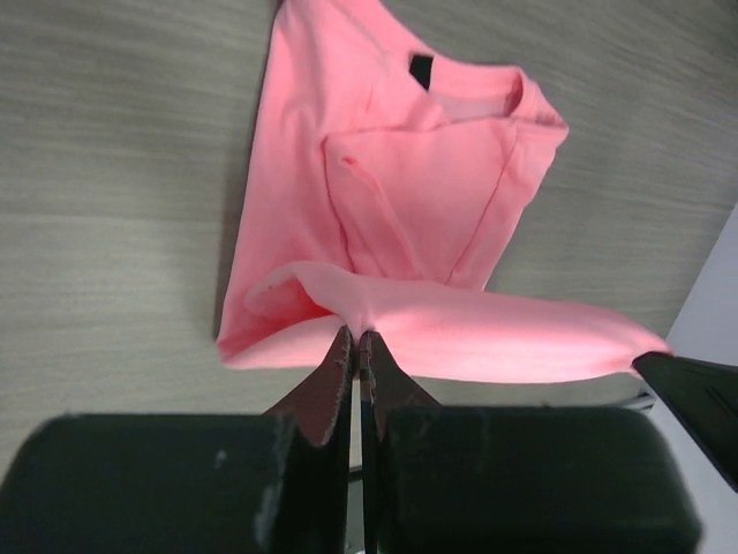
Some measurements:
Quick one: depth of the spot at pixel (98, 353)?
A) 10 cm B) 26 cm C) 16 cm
B) 26 cm
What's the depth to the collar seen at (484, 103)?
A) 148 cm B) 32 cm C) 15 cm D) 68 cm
B) 32 cm
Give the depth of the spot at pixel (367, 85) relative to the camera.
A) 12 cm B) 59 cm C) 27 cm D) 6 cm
C) 27 cm
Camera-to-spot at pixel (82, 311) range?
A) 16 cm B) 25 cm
B) 25 cm
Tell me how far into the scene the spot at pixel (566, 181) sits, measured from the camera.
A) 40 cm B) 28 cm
A) 40 cm
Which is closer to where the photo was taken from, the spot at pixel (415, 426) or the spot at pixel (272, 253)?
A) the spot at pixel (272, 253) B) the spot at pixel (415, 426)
B) the spot at pixel (415, 426)
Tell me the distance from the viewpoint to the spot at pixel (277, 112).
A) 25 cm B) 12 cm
A) 25 cm
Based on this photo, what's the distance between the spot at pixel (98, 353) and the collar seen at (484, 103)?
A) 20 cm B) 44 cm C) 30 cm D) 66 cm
C) 30 cm
